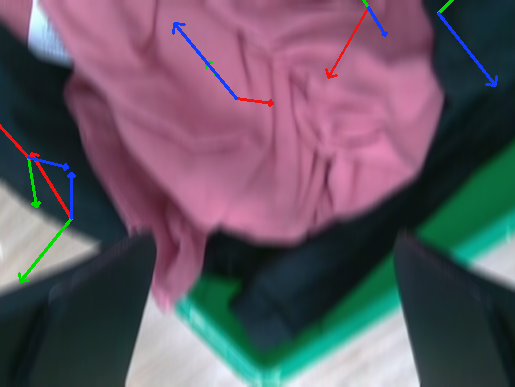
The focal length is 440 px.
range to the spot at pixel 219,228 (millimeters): 246
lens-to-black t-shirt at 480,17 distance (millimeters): 181
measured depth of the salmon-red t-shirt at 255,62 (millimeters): 210
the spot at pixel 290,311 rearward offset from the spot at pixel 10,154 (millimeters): 43
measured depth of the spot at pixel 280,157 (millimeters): 222
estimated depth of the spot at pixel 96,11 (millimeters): 199
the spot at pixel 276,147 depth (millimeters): 221
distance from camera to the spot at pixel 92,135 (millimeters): 208
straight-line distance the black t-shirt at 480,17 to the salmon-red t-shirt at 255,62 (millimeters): 101
